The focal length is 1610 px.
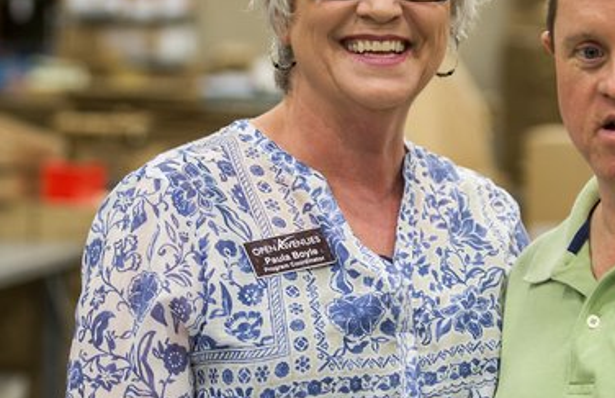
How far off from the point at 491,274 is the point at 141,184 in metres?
0.42

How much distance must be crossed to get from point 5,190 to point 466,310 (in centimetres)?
429

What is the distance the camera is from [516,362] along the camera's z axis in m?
1.68

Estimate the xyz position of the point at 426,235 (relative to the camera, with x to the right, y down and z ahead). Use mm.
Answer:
(133, 40, 1793)

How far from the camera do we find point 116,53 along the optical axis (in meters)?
9.86

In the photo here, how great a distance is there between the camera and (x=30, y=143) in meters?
6.02

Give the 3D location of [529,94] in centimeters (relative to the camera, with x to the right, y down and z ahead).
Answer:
(116, -55, 842)

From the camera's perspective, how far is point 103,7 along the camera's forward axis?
10.2m

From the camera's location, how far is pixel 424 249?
177 cm

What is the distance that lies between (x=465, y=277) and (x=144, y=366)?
395 mm

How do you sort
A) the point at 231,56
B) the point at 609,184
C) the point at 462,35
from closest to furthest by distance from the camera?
the point at 609,184 → the point at 462,35 → the point at 231,56

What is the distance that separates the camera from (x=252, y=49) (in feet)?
30.7

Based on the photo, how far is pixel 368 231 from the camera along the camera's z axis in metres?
1.77

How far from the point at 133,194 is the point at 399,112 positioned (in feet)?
1.05

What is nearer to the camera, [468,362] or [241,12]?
[468,362]

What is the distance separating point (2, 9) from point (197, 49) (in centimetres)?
294

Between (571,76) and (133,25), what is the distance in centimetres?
893

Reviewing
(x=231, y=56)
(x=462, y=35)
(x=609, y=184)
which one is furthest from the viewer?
(x=231, y=56)

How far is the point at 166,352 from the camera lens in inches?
62.7

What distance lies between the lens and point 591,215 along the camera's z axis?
1713mm

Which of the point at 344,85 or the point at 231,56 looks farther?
the point at 231,56

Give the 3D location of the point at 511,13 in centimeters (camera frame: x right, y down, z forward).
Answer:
(122, -111, 961)

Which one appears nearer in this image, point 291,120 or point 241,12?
point 291,120
